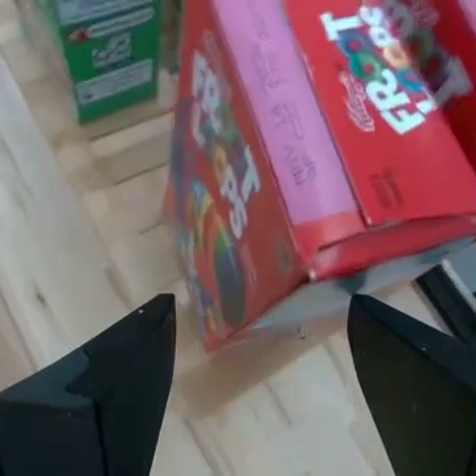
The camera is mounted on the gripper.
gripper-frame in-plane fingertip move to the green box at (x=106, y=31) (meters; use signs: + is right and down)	(-0.055, -0.073)
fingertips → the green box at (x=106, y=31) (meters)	0.123
